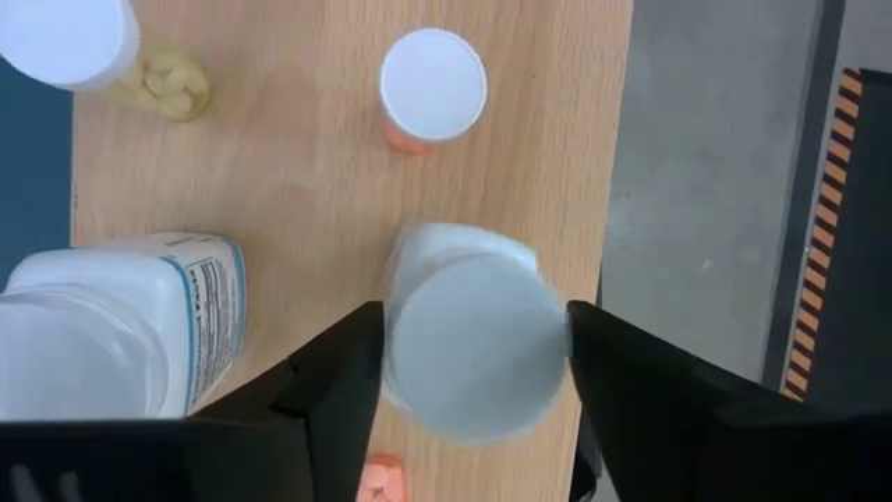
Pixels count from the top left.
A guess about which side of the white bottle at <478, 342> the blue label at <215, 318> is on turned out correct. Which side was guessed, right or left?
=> left
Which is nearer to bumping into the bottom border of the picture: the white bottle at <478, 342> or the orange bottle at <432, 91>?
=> the white bottle
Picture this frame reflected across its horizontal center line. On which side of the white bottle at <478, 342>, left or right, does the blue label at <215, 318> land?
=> left
